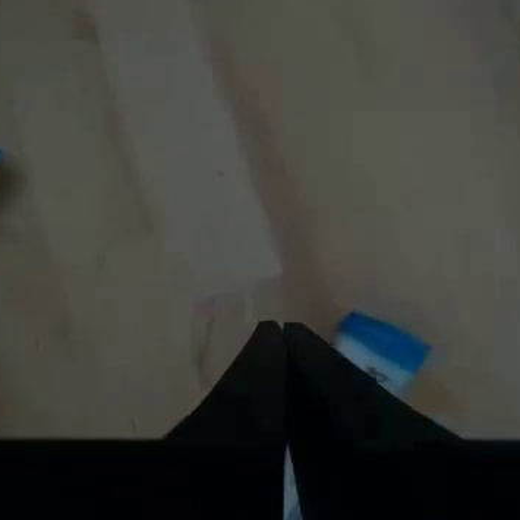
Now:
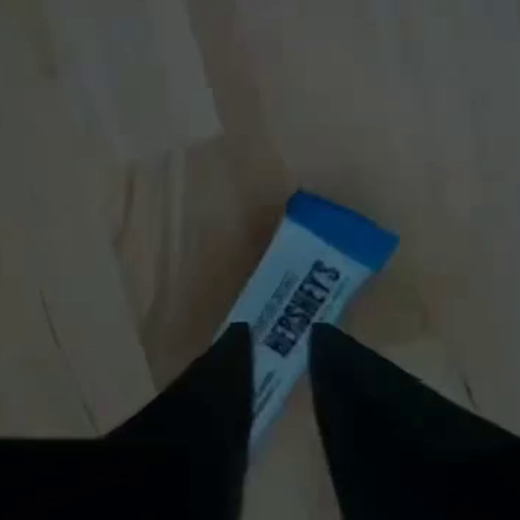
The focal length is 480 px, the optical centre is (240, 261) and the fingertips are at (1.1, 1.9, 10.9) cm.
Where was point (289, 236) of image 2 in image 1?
[348, 349]
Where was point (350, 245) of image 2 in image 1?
[394, 355]
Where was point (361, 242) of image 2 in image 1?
[402, 353]
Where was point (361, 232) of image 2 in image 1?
[401, 345]
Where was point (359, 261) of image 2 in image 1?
[401, 367]
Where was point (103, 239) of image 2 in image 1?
[186, 358]
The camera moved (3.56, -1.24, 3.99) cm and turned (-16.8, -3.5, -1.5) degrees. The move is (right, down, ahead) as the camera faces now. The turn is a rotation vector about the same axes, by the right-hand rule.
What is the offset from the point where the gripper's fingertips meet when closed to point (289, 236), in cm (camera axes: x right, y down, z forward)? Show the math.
Match in image 1: (348, 349)
Lens distortion: small
Corrected for the turn = (348, 349) rotated by (16.8, 3.5, 1.5) degrees = (378, 211)
Disparity in x = 378 - 289 = 89 px
Pixels from centre = 378 - 240 = 138 px
Depth = (focal length * move right - pixels from centre * move ahead) / disparity = (480 * 3.56 - 138 * 3.99) / 89 = (1708.8 - 550.62) / 89 = 1158.18 / 89 = 13.0 cm
Right of the camera = (x - centre x) * depth / focal length = (289 - 240) * 13.0 / 480 = 1.3 cm
Down from the camera = (y - centre y) * depth / focal length = (236 - 261) * 13.0 / 480 = -0.7 cm
From the fingertips = (right, down, depth) - fingertips = (1.3, -0.7, 13.0) - (1.1, 1.9, 10.9) = (0.2, -2.6, 2.1) cm
Would closing now pinch that exact spot? no
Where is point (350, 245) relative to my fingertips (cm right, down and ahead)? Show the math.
Match in image 1: (394, 355)
Lens distortion: small
Corrected for the turn = (394, 355) rotated by (16.8, 3.5, 1.5) degrees = (424, 218)
Disparity in x = 424 - 350 = 74 px
Pixels from centre = 424 - 240 = 184 px
Depth = (focal length * move right - pixels from centre * move ahead) / disparity = (480 * 3.56 - 184 * 3.99) / 74 = (1708.8 - 734.16) / 74 = 974.64 / 74 = 13.2 cm
Right of the camera = (x - centre x) * depth / focal length = (350 - 240) * 13.2 / 480 = 3.0 cm
Down from the camera = (y - centre y) * depth / focal length = (245 - 261) * 13.2 / 480 = -0.4 cm
From the fingertips = (right, down, depth) - fingertips = (3.0, -0.4, 13.2) - (1.1, 1.9, 10.9) = (1.9, -2.3, 2.3) cm
Would closing now pinch that exact spot? no
